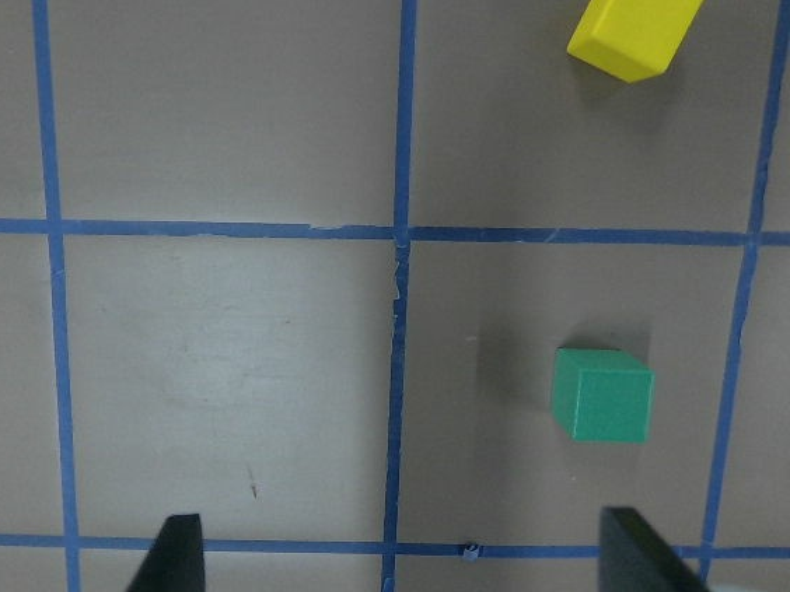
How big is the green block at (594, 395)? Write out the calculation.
Real size ~ 6.2 cm
Edges: (554, 393), (652, 398)
Size in the image = sqrt((652 - 554)**2 + (398 - 393)**2) = 98 px
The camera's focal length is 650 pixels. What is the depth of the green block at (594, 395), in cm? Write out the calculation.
Distance = focal length * real size / size in the image = 650 * 6.2 / 98 = 41.1 cm
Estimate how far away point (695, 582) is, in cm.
11.2
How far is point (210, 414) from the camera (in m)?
0.474
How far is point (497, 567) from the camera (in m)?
0.496
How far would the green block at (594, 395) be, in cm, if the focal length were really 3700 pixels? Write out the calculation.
Distance = focal length * real size / size in the image = 3700 * 6.2 / 98 = 234.1 cm
